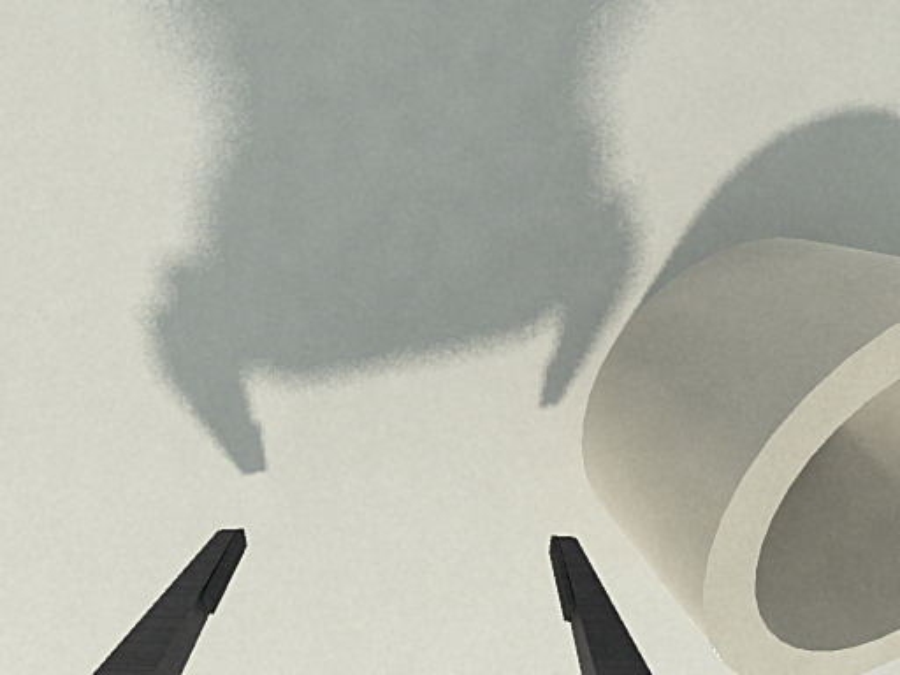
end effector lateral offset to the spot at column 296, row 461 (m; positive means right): -0.026
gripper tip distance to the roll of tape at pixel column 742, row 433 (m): 0.071
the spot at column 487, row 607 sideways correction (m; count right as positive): 0.022
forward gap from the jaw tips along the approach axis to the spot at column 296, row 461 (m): 0.017
